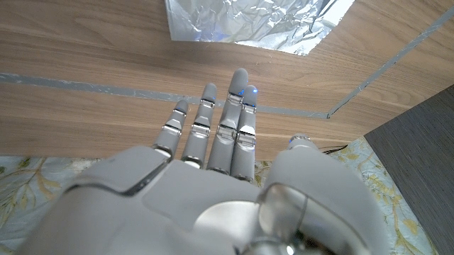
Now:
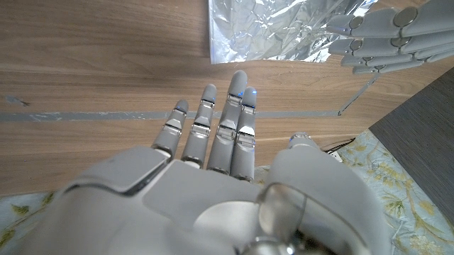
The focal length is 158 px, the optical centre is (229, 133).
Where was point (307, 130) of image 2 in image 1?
[296, 130]
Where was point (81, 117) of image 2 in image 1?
[43, 83]
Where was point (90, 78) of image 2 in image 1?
[43, 41]
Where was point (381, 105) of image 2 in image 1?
[376, 113]
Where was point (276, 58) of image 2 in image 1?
[250, 44]
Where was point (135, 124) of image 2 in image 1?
[103, 98]
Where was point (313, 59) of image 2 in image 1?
[294, 51]
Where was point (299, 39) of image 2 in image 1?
[271, 23]
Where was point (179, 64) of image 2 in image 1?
[140, 37]
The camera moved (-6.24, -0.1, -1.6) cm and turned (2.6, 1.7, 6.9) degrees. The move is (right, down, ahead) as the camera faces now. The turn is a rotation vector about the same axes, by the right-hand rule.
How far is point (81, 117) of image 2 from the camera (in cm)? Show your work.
Match in image 1: (43, 83)
Lens distortion: small
Corrected for the turn = (43, 83) rotated by (-2.6, -1.7, -6.9) degrees = (29, 113)
Parallax in x = 29 - 81 = -52 px
Pixels from centre = 29 - 229 = -200 px
Depth = (focal length * move right - pixels from centre * move ahead) / parallax = (158 * (-6.24) - (-200) * (-1.6)) / (-52) = (-985.92 - 320) / (-52) = -1305.92 / (-52) = 25.1 cm
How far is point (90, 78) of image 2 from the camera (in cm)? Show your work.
Match in image 1: (43, 41)
Lens distortion: small, but non-square pixels can throw off triangulation
Estimated depth ~ 20.8 cm
